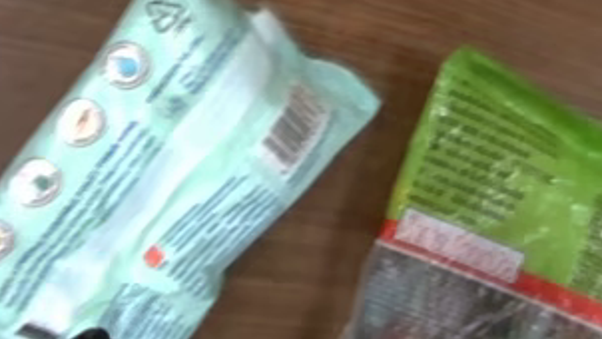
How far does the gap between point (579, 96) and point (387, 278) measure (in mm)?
109

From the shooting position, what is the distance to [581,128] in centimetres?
22.8

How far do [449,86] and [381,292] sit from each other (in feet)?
0.25

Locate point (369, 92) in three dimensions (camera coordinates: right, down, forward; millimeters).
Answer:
(23, -26, 215)

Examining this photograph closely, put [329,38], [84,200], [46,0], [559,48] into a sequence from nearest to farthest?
[84,200]
[46,0]
[329,38]
[559,48]

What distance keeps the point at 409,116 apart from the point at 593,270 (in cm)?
9.0

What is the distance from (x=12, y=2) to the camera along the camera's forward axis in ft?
0.65

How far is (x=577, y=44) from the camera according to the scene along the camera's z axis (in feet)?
0.81

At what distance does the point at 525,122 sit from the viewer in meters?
0.22

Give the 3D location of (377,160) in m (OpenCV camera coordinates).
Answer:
(0.028, -0.003, 0.233)

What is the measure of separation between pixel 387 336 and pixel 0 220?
0.424ft

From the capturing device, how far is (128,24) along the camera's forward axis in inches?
6.79

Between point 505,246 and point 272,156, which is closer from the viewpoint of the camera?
point 272,156

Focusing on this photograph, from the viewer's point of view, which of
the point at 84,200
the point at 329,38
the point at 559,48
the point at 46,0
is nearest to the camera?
the point at 84,200

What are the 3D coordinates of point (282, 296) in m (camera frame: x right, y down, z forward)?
(-0.006, 0.044, 0.230)

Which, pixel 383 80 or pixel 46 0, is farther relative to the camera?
pixel 383 80

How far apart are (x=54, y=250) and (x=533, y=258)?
0.16 meters

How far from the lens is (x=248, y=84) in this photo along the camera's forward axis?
0.591 feet

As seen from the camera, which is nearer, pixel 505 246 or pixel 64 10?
pixel 64 10

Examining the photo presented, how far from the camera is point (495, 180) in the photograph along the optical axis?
224 mm

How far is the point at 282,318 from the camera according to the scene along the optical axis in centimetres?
23.1

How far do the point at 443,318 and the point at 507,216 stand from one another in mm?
43

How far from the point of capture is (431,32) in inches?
9.15
